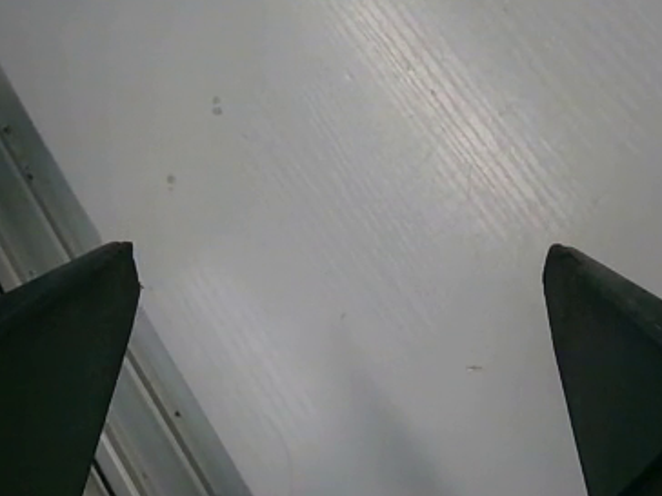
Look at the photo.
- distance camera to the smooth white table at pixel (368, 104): 12 inches
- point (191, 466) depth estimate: 13 inches
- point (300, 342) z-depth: 12 inches
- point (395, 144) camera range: 12 inches
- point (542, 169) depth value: 11 inches
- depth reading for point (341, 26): 12 inches
